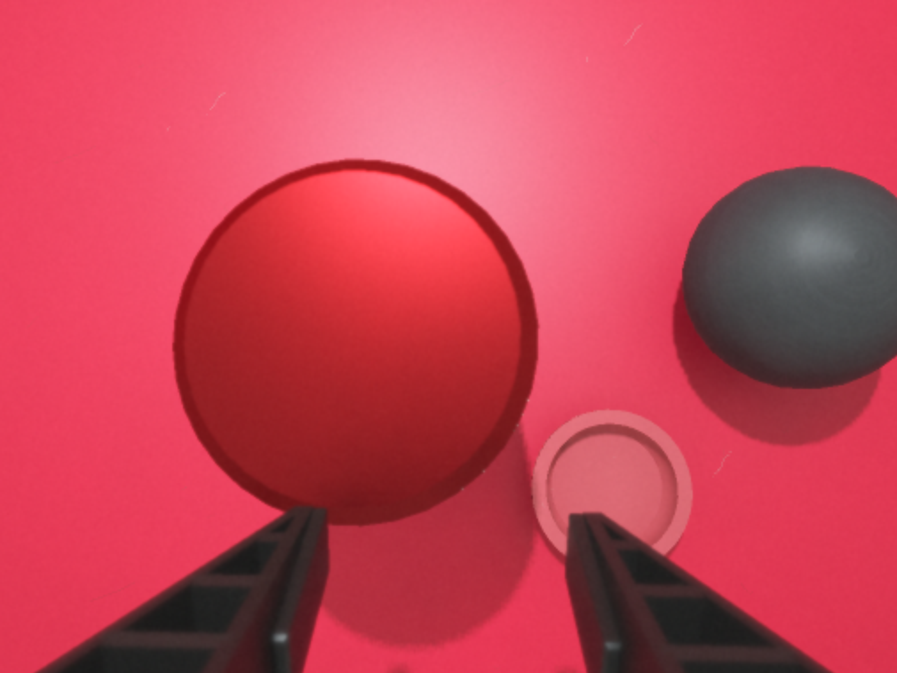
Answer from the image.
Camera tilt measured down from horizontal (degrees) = 85
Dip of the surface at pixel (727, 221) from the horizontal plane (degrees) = 65
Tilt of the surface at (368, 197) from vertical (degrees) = 90
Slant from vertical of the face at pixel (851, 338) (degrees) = 53
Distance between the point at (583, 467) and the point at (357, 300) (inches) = 5.1
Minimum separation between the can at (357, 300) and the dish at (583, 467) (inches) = 0.7
